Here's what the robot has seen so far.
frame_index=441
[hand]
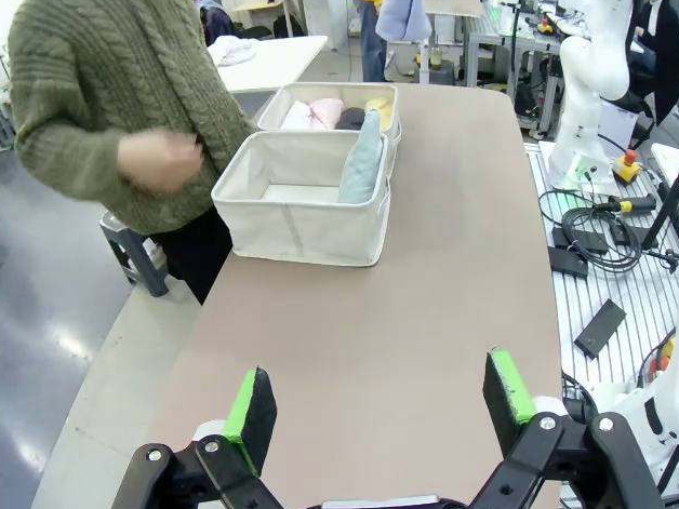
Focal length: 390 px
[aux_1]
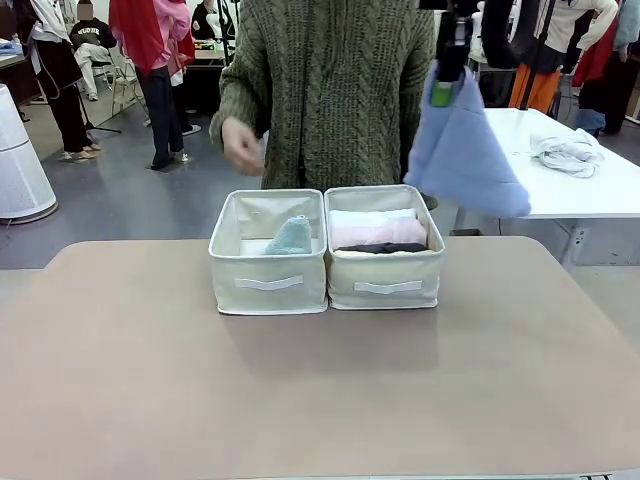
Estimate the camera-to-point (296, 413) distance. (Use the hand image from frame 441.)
51.7 centimetres

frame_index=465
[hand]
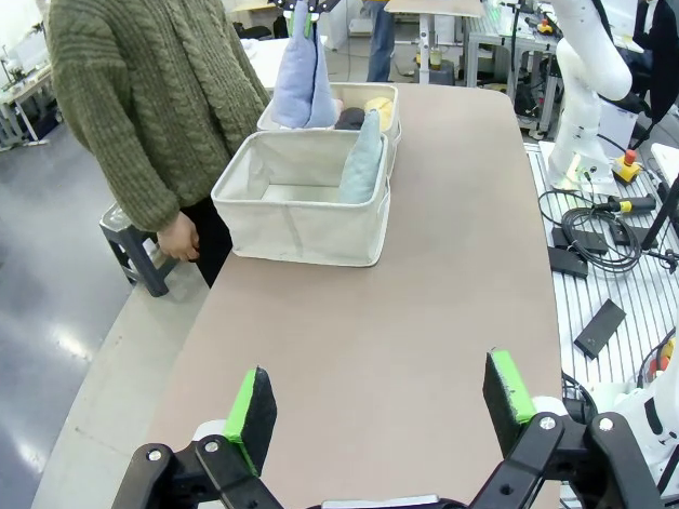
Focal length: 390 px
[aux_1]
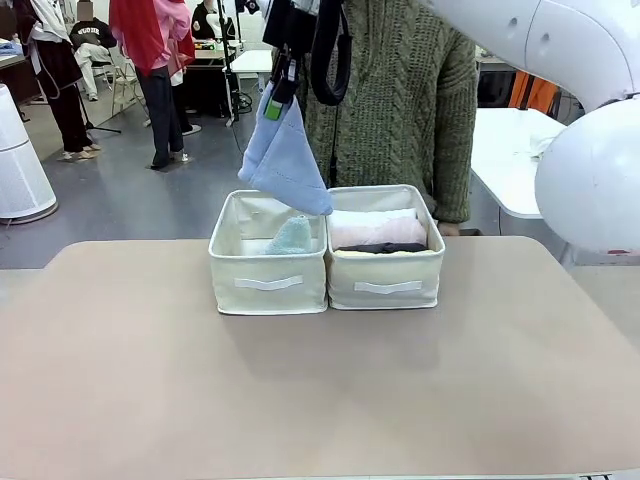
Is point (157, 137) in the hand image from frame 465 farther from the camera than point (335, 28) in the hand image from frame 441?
no

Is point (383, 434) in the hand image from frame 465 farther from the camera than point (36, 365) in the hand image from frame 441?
no

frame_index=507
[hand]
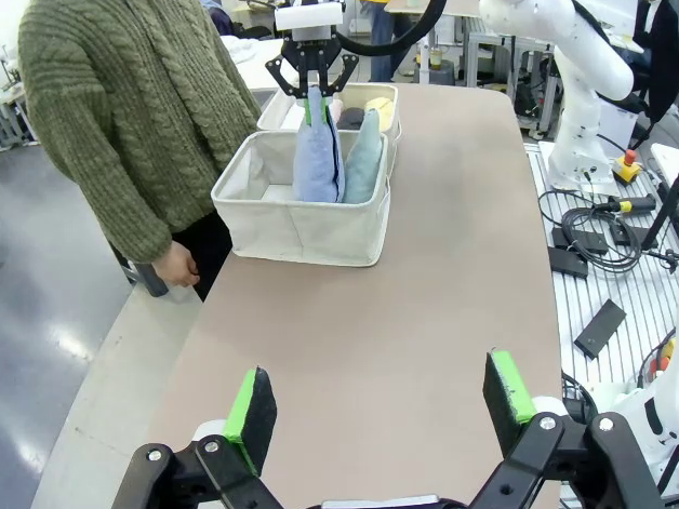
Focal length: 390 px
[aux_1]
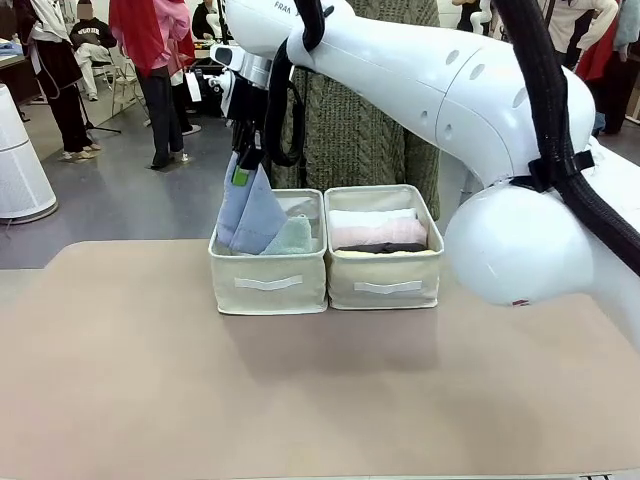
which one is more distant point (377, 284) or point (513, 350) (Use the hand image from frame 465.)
point (377, 284)

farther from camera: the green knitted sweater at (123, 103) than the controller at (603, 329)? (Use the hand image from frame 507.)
no

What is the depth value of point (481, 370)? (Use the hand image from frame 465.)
53.0 centimetres

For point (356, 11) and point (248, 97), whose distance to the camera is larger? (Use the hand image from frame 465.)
point (356, 11)

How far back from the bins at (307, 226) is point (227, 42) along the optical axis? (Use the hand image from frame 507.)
93.3 centimetres

